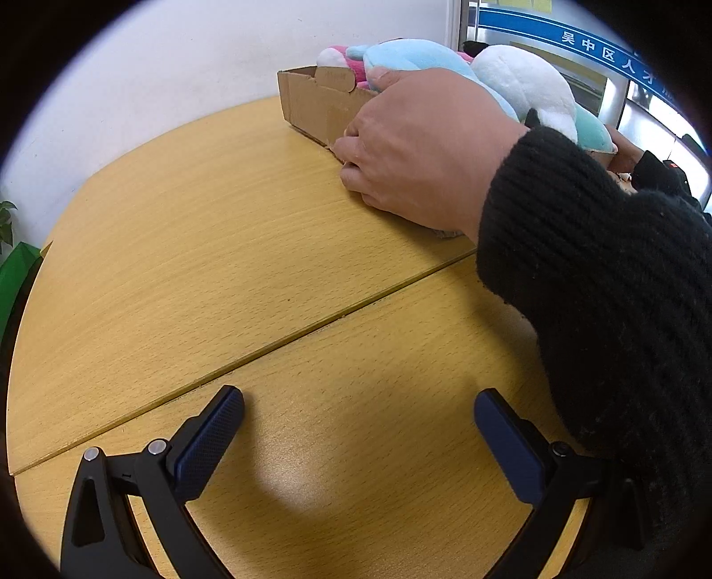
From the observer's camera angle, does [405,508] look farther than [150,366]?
No

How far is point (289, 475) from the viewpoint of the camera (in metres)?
0.10

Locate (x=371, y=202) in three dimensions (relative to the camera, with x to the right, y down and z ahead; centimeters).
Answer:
(1.1, -7.8, 18.6)

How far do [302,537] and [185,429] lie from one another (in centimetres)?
6.4

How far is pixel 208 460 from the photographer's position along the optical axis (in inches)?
2.78

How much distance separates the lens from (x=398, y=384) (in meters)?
0.12

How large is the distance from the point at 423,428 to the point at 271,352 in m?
0.08

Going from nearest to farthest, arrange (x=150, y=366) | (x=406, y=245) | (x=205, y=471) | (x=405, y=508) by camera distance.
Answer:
(x=205, y=471) < (x=405, y=508) < (x=150, y=366) < (x=406, y=245)

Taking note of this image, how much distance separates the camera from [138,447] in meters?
0.09

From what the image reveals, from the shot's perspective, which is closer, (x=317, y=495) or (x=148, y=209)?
(x=317, y=495)

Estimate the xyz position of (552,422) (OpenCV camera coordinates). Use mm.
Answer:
(101, 58, 106)

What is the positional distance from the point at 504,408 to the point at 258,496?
0.344 feet

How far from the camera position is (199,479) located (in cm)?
6.2

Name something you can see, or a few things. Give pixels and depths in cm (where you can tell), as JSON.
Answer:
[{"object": "plush toys", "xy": [445, 58]}, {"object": "cardboard box", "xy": [312, 107]}, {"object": "desk", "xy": [187, 250], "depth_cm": 17.1}, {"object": "black knitted sleeve", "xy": [614, 303]}]

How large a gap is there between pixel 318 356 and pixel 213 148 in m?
0.36

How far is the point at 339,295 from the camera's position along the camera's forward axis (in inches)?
5.82

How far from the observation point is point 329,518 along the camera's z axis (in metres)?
0.09

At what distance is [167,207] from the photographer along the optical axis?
21.2 centimetres
